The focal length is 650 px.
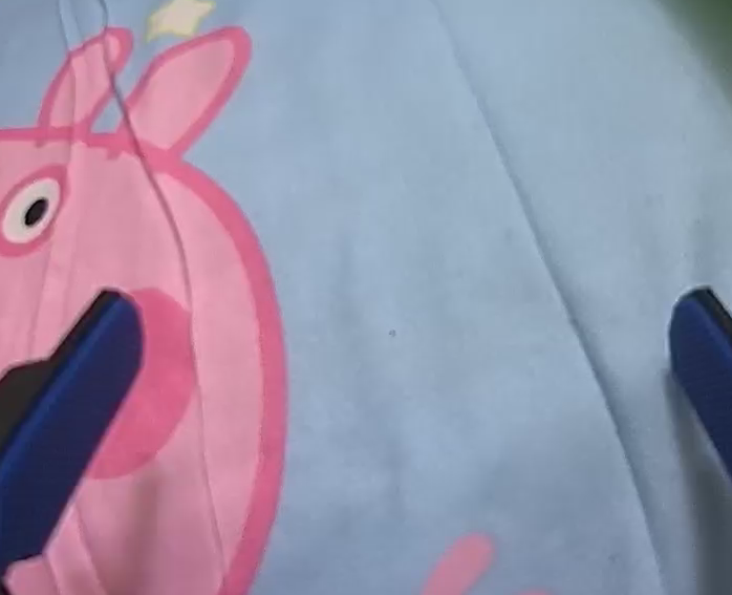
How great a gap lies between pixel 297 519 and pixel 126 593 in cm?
4.4

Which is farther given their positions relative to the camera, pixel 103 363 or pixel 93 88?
pixel 93 88

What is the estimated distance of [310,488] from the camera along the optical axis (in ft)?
0.43

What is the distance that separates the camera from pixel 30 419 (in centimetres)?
7.9

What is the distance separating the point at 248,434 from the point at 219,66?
0.400 feet

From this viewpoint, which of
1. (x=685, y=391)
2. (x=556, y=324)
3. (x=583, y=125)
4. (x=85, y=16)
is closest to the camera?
(x=685, y=391)

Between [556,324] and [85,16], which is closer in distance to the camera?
[556,324]

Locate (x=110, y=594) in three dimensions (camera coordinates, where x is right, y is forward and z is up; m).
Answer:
(-0.056, 0.127, -0.070)

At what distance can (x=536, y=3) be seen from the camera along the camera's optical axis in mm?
180

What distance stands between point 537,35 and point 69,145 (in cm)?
15.5

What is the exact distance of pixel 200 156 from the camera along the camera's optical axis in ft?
0.59

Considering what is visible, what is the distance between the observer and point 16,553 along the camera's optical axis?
2.74 inches

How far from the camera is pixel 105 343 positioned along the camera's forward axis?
0.10 metres

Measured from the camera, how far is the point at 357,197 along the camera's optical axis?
0.16m

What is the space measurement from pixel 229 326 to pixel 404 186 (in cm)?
5.5

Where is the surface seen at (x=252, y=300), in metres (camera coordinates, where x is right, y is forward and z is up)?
(-0.027, 0.154, -0.001)

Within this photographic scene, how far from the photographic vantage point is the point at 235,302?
0.15m

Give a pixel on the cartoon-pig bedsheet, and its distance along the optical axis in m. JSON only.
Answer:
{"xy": [448, 145], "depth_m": 0.162}
